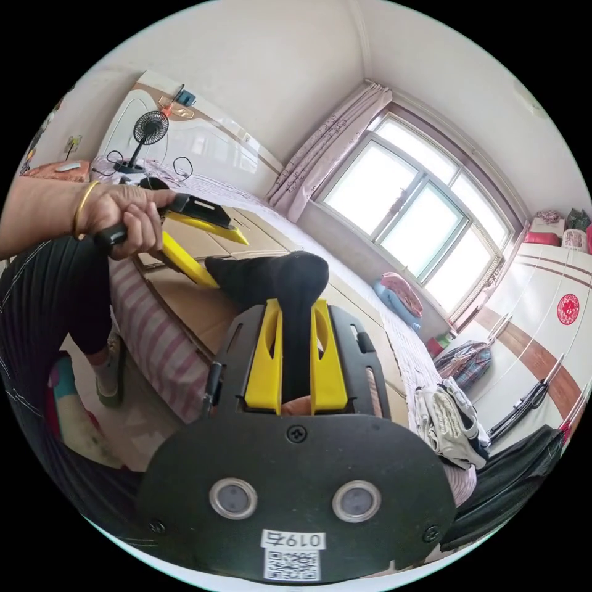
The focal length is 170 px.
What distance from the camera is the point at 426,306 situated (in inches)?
85.49

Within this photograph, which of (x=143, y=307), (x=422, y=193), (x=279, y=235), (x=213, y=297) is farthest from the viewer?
(x=422, y=193)

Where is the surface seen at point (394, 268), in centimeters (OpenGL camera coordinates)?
(139.3, 46.6, -219.6)

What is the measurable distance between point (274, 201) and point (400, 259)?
210.8 cm

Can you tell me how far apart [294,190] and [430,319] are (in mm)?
2798

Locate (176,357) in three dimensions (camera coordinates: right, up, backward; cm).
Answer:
(-18.3, -8.5, -21.8)

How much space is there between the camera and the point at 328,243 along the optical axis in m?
2.369

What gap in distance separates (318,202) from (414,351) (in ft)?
8.050

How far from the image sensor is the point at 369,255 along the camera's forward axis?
2258 millimetres

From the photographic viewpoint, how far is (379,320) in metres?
0.988

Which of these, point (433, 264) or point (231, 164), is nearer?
point (231, 164)

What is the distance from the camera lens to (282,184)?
85.58 inches

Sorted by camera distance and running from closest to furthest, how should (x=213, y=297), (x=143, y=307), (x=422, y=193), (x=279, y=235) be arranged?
(x=143, y=307) < (x=213, y=297) < (x=279, y=235) < (x=422, y=193)

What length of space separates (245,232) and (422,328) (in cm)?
274.8

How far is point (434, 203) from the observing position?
6.294 feet

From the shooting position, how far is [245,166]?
1539 millimetres

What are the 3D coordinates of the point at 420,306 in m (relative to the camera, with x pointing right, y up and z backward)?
(1.487, -0.064, -1.758)

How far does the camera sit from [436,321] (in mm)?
2161

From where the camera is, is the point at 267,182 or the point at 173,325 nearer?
the point at 173,325

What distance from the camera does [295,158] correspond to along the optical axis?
2007 millimetres

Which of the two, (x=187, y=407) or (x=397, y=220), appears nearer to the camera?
(x=187, y=407)

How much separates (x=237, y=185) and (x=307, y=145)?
4.174 ft

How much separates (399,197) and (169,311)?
3015 mm
